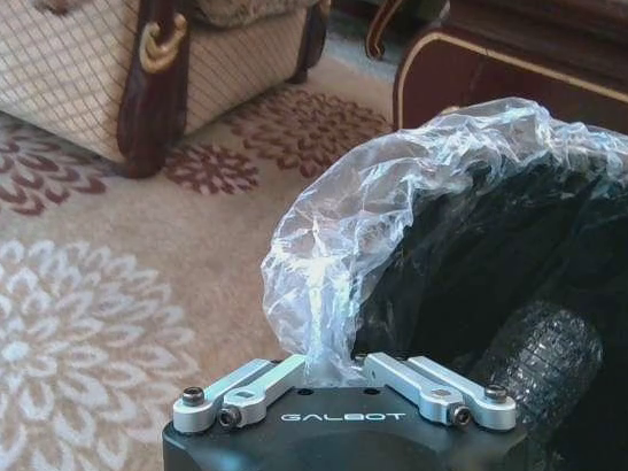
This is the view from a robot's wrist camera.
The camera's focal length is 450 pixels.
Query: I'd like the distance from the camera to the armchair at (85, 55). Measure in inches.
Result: 30.7in
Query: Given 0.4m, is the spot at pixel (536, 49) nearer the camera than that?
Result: no
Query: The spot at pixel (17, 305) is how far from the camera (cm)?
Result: 63.5cm
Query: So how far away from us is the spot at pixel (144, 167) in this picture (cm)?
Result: 92.0cm
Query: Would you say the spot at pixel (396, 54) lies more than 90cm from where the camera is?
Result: yes
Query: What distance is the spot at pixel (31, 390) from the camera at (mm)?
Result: 544mm
